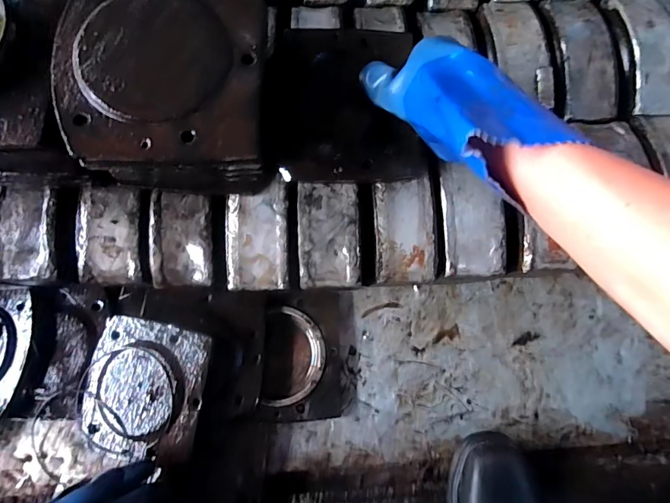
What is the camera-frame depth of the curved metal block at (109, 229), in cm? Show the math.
Edge pixels: (107, 187), (109, 284)
True span parallel to the image plane ≈ 9.6 cm
Span in the image = √((109 − 107)² + (284 − 187)²) = 97 px
Focal length ≈ 420 px
Distance = focal length × true span / span in the image = 420 × 9.6 / 97 = 41.6 cm
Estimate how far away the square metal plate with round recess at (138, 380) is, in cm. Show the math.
Edge pixels: (157, 322), (128, 460)
True span parallel to the image plane ≈ 16.5 cm
Span in the image = √((157 − 128)² + (460 − 322)²) = 141 px
Distance = focal length × true span / span in the image = 420 × 16.5 / 141 = 49.1 cm
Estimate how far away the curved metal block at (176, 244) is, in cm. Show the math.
Edge pixels: (180, 193), (181, 285)
True span parallel to the image plane ≈ 9.4 cm
Span in the image = √((181 − 180)² + (285 − 193)²) = 92 px
Distance = focal length × true span / span in the image = 420 × 9.4 / 92 = 42.9 cm
